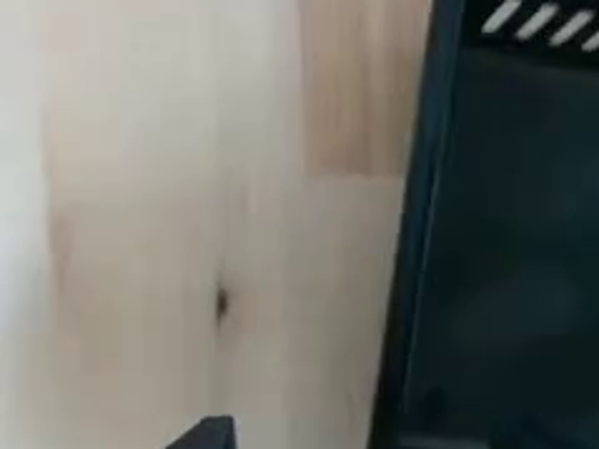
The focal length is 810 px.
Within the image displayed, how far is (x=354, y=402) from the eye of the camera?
0.169 meters

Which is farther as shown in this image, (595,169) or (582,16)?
(595,169)

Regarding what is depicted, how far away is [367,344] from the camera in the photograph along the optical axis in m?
0.169

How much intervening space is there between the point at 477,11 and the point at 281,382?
81mm

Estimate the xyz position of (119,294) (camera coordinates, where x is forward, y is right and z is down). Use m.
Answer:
(0.163, -0.036, 0.014)

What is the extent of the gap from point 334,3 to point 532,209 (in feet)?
0.190

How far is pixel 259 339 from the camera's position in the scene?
0.166 m

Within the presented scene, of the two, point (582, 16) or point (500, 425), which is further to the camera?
point (500, 425)

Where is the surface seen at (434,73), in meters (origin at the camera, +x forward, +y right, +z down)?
(0.117, 0.019, -0.021)

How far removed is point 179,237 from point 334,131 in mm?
38

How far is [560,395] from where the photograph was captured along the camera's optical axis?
0.171 meters

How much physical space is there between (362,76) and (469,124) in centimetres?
2.4

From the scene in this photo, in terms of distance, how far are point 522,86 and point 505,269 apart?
0.037 m

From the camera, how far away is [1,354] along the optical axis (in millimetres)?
160

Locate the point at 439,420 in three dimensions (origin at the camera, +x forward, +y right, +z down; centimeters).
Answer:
(16.9, 3.0, 4.2)

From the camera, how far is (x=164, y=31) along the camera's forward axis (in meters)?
0.162

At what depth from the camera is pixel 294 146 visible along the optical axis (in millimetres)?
166

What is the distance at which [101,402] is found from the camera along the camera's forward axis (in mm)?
163

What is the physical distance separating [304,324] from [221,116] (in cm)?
4.5

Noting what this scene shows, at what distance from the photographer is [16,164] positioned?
0.160 meters
